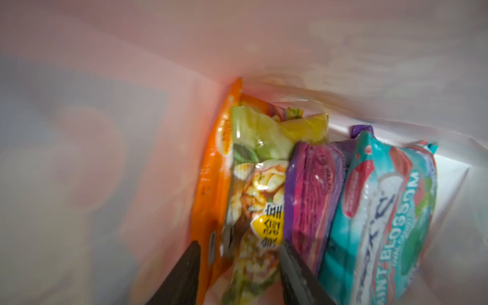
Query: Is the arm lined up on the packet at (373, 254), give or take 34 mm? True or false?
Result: false
